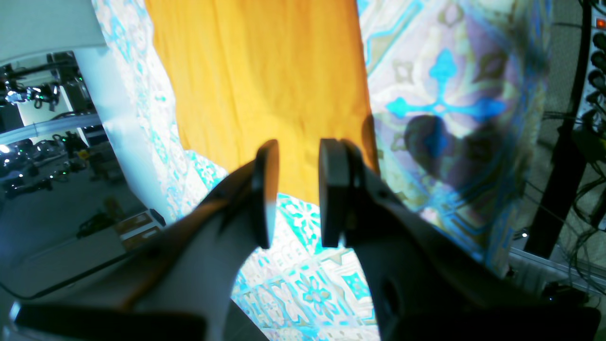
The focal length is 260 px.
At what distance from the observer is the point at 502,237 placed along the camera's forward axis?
0.538 feet

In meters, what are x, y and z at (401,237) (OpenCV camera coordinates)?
(0.025, 0.018, 0.070)

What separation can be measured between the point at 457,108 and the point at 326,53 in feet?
0.321

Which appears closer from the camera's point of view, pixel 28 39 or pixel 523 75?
pixel 523 75

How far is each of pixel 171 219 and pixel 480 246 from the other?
0.890 meters

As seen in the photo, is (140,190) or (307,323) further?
(140,190)

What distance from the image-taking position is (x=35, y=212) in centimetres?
288.4

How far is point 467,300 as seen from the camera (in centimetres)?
5.0

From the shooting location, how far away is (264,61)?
24.0 cm

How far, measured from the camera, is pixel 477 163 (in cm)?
14.5

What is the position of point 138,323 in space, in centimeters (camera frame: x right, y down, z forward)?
(-2.7, 2.4, 4.1)

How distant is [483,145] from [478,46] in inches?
2.02

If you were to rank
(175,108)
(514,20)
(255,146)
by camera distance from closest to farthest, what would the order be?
(514,20), (255,146), (175,108)

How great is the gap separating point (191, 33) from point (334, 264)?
32.7 centimetres

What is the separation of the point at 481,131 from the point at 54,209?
13.856 ft

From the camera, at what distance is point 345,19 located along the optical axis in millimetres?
168

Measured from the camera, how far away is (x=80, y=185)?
10.213 ft

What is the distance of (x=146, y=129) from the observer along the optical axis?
68.3 cm

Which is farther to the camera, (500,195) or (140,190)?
(140,190)

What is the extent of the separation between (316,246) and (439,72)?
0.721 ft

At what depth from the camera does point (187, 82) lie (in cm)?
38.1

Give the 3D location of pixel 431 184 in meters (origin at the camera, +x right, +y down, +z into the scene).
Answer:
(0.081, 0.008, 0.168)

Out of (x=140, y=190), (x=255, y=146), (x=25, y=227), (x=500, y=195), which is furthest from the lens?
(x=25, y=227)
